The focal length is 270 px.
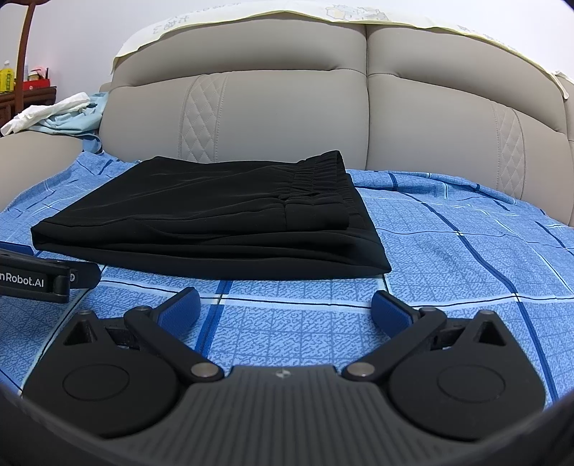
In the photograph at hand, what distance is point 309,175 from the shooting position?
243 millimetres

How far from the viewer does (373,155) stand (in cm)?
48.0

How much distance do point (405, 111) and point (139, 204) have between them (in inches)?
19.06

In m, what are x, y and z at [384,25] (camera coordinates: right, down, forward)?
(0.222, -0.476, 0.443)

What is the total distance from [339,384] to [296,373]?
1.1 cm

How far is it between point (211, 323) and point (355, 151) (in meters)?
0.439

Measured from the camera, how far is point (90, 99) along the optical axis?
0.601 m

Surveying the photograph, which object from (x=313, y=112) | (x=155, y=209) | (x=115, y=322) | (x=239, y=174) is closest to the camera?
(x=115, y=322)

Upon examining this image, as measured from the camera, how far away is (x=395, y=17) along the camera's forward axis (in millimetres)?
430

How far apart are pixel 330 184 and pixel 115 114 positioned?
638 mm

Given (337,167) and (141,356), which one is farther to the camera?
(337,167)

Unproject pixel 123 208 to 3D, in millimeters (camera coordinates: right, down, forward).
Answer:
(-153, -23, 217)

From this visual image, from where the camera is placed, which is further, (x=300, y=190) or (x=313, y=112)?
(x=313, y=112)

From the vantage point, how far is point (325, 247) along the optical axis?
0.558 feet

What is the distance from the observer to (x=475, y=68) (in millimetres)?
399

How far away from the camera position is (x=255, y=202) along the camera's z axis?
0.192 m

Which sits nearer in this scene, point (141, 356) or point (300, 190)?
point (141, 356)

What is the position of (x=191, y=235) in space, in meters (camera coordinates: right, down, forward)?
(-0.068, 0.002, 0.181)

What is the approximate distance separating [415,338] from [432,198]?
365mm

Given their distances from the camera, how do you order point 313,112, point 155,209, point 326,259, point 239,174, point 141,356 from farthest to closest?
point 313,112, point 239,174, point 155,209, point 326,259, point 141,356

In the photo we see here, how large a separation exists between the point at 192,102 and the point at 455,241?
21.02 inches

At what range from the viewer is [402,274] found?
0.166 m

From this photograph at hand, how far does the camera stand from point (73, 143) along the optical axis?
1.606 ft
